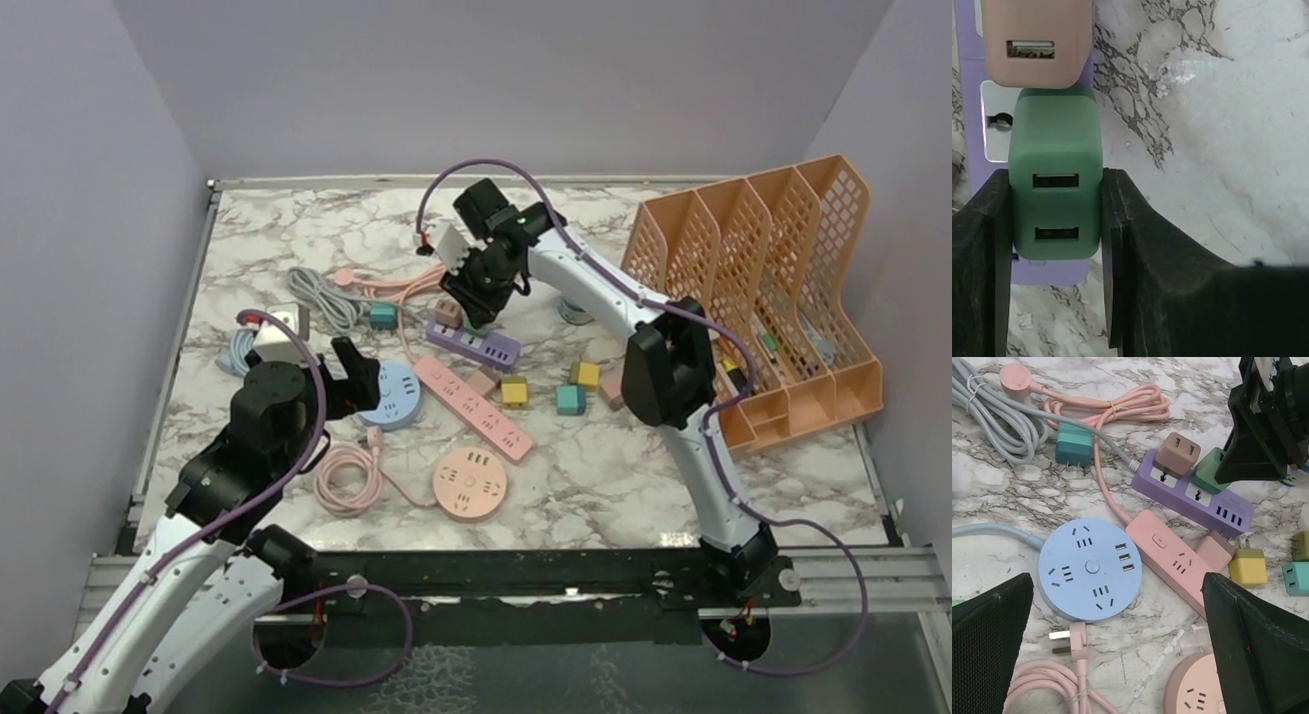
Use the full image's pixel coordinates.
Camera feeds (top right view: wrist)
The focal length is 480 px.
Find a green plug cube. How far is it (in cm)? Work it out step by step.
Pixel: (1053, 164)
Edge pixels: (1009, 172), (1102, 172)
Apparent size = 1102 - 1009 = 93 px
Physical size ~ 2.5 cm
Depth = focal length * physical size / apparent size = 480 * 2.5 / 93 = 12.9 cm
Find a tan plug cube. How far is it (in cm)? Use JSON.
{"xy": [1035, 10], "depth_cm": 11.8}
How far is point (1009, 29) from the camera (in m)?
0.121
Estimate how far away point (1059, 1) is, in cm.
11.7
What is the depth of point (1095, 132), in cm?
13.3
